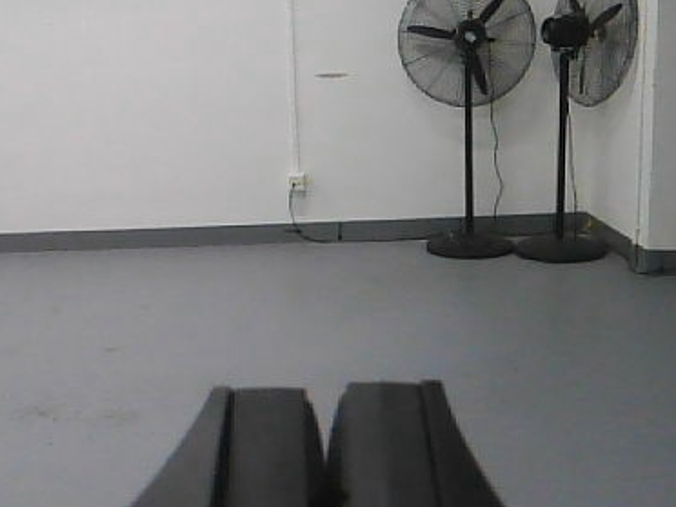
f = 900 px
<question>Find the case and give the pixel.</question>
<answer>I can't spot any case.</answer>
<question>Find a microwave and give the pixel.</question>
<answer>There isn't a microwave in this view.</answer>
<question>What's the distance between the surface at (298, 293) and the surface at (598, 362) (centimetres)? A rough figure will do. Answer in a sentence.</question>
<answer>It's about 120 cm.</answer>
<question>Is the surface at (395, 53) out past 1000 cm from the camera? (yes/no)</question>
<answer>No</answer>
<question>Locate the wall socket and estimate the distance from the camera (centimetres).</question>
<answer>(298, 182), 416 cm</answer>
